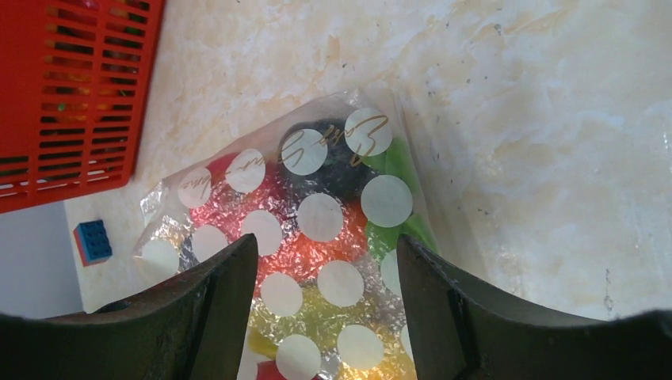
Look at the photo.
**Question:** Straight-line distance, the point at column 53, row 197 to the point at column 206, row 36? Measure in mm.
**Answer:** about 264 mm

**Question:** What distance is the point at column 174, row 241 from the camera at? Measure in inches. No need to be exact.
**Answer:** about 9 in

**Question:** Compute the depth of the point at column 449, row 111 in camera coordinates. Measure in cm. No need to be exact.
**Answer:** about 22 cm

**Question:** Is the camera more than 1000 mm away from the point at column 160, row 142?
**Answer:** no

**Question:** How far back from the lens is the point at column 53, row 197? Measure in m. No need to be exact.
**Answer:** about 0.40 m

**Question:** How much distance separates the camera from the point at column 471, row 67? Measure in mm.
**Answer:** about 209 mm

